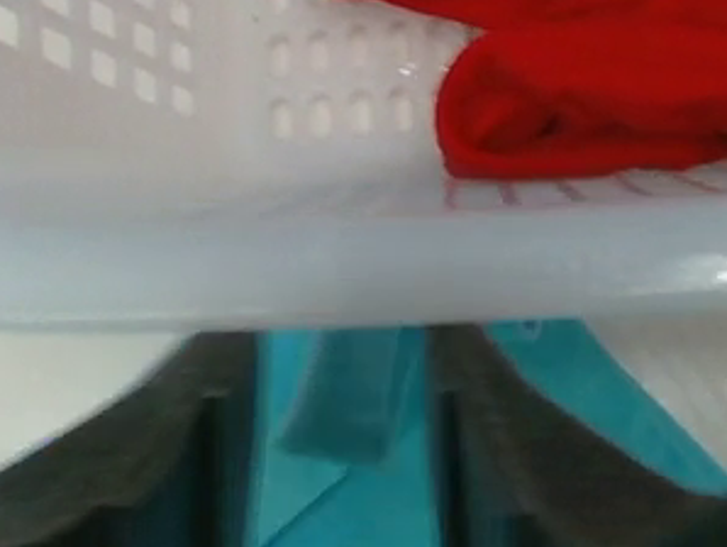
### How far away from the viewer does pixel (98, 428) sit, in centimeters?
9.7 centimeters.

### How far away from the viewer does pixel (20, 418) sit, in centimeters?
23.1 centimeters.

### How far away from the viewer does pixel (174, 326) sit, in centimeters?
12.2 centimeters.

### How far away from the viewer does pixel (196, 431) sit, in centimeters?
9.6 centimeters.

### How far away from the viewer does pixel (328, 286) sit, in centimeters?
11.9 centimeters.

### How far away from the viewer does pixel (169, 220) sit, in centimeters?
12.5 centimeters.

